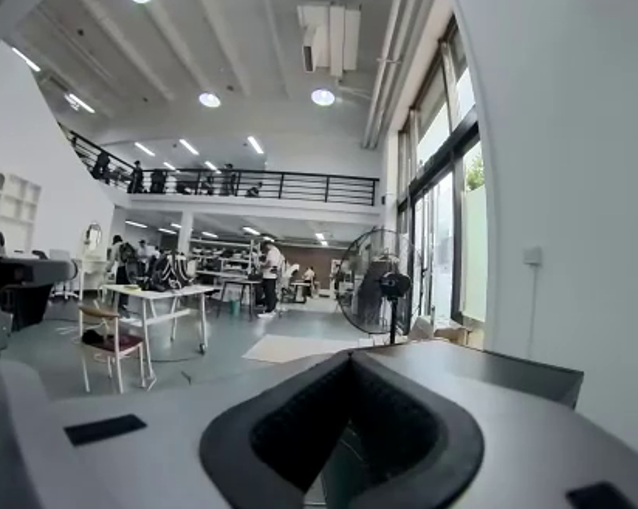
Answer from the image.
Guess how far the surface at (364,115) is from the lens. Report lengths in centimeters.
580

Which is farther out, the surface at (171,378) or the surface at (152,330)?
surface at (152,330)

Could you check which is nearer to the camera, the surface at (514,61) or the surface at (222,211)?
surface at (514,61)

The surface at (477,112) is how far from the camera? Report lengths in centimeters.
129

